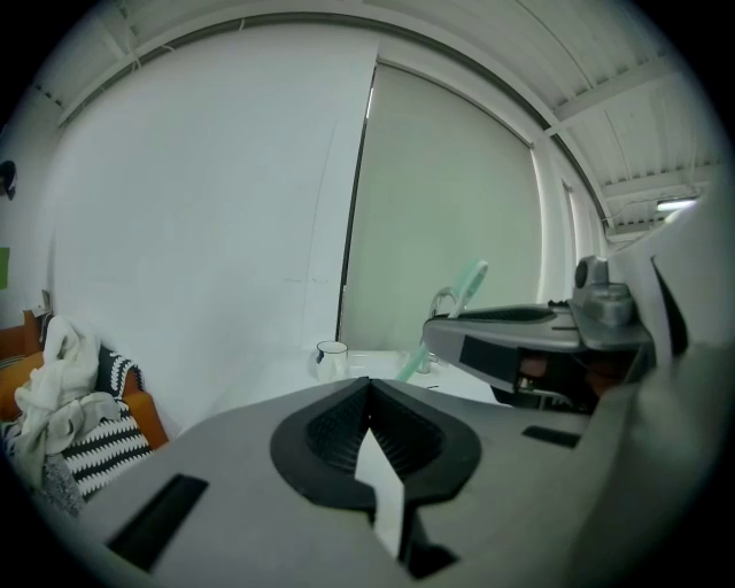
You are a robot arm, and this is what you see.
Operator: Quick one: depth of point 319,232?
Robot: That's 46.1 centimetres.
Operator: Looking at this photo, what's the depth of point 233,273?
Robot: About 41.5 centimetres from the camera.
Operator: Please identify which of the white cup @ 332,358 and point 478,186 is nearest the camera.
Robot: The white cup @ 332,358.
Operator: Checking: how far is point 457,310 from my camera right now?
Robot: Looks like 12.3 centimetres.
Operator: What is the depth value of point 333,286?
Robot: I'd say 47.7 centimetres.
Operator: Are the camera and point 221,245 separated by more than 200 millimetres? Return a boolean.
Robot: True
